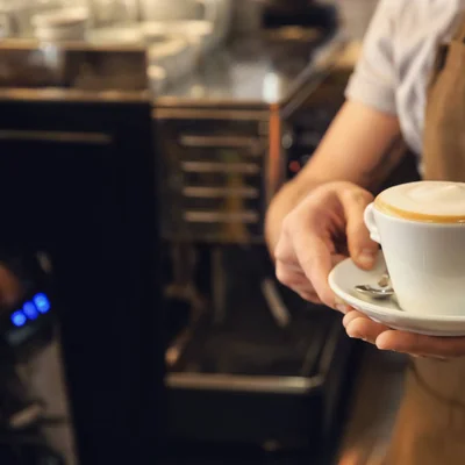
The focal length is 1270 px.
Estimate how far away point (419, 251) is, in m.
0.883
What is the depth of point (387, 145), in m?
1.229
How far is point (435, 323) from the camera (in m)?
0.846
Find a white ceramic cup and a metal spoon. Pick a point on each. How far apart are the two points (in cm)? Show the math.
White ceramic cup: pixel (440, 260), depth ≈ 88.4 cm
Metal spoon: pixel (377, 291), depth ≈ 94.3 cm
Offset in the image plane ≈ 4.9 cm
Depth offset = 94.3 − 88.4 = 5.9 cm
Straight-line distance = √(offset in the image plane² + depth offset²) = √(4.9² + 5.9²) = 7.7 cm
